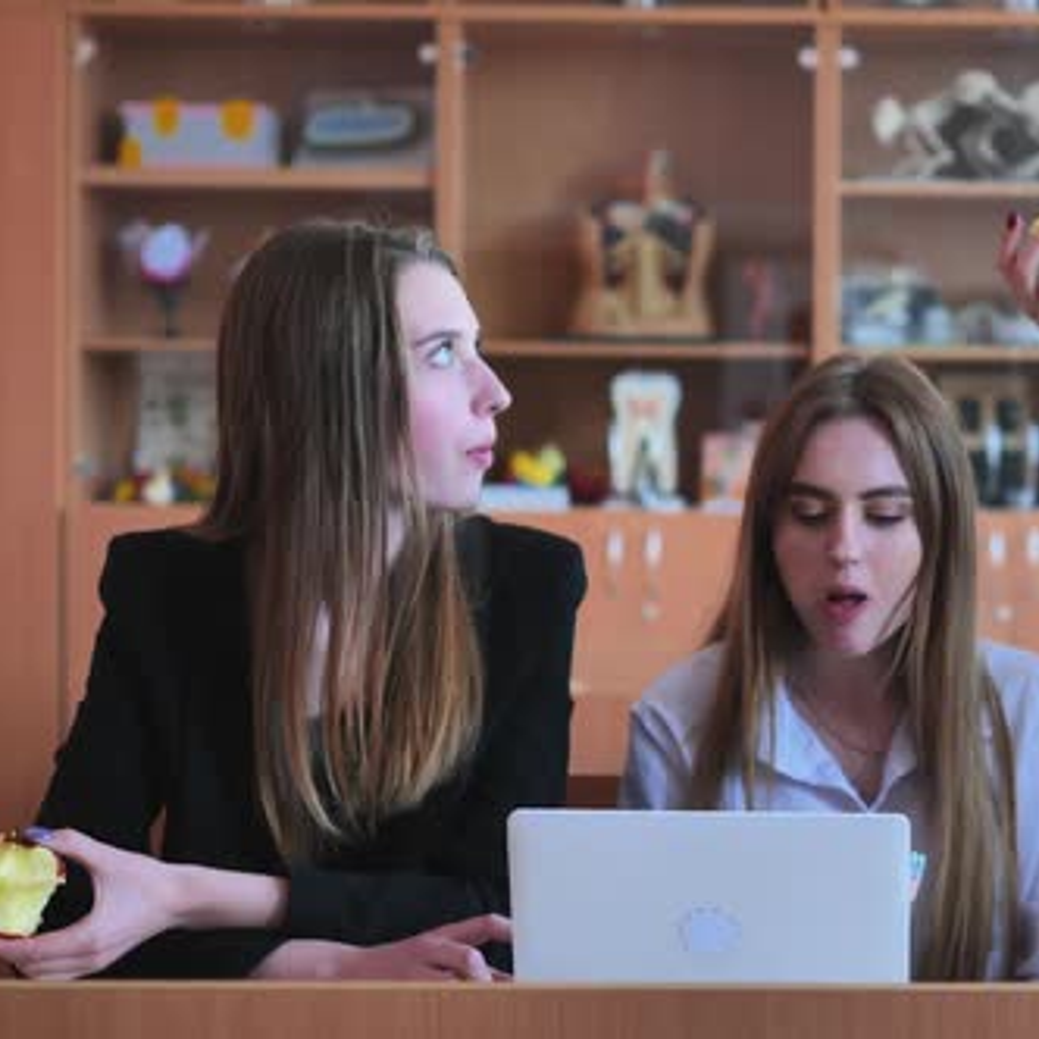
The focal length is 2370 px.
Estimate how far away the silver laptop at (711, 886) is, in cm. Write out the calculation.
Edges: (508, 896), (915, 896)
Physical span ≈ 23.2 cm
Apparent span = 915 - 508 = 407 px
Depth = focal length * physical span / apparent span = 2370 * 23.2 / 407 = 135.1 cm
